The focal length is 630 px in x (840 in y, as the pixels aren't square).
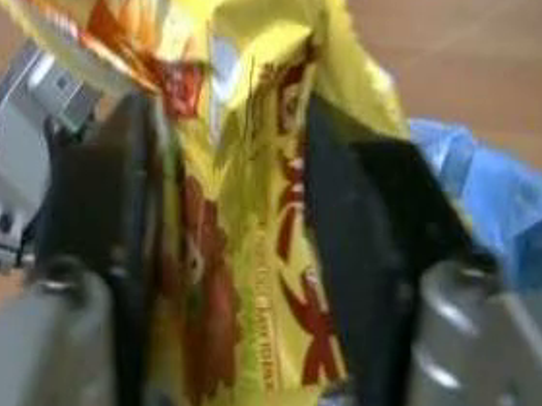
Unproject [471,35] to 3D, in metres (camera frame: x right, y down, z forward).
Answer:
(0.306, -0.198, 1.027)

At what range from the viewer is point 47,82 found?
0.748 ft

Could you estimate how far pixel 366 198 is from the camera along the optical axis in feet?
0.36

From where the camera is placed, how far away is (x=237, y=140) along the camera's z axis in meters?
0.13

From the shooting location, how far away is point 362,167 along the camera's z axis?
0.12 metres

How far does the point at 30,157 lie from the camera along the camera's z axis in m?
0.23

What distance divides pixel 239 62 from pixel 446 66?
908 millimetres

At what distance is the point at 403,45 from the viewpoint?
1.02 meters

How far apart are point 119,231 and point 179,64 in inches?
1.51

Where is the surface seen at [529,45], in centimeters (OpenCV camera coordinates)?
(38.1, -18.1, 100.4)

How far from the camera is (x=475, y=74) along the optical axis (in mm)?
973

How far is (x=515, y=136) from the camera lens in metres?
0.89

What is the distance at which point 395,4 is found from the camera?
3.578 ft

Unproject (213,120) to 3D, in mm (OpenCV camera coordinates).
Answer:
(-12, -13, 127)
